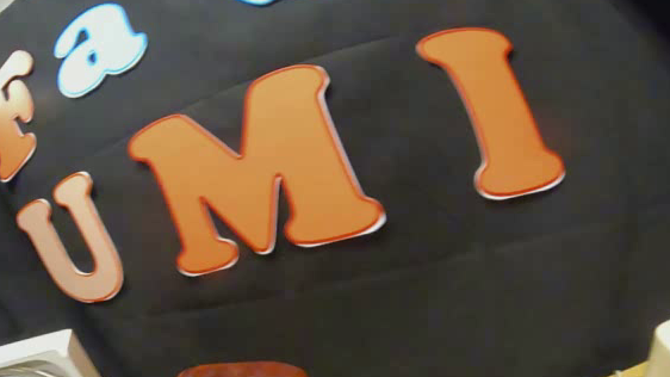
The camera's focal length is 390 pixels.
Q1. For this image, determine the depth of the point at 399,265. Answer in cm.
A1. Roughly 55.7 centimetres.

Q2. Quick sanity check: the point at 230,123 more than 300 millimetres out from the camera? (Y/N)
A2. Y.

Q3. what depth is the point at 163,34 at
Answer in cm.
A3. Roughly 57.7 centimetres.

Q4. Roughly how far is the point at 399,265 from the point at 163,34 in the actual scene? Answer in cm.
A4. Roughly 56.6 centimetres.

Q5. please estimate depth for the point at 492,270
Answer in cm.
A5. Roughly 54.0 centimetres.

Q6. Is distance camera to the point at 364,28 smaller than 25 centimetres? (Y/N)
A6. N.

